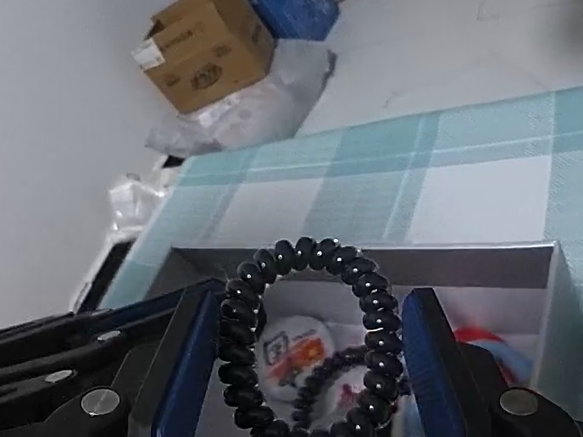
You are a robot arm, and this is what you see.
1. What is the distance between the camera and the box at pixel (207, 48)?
112.3 cm.
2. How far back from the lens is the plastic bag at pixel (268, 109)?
112.3 cm.
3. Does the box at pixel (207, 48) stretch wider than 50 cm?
No.
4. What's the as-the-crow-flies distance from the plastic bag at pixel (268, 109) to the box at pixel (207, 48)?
19.5 cm.
